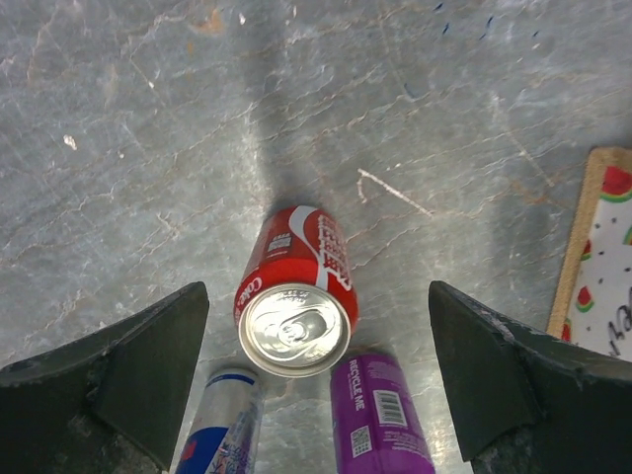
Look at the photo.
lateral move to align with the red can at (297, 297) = 9 mm left
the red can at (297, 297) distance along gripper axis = 13 mm
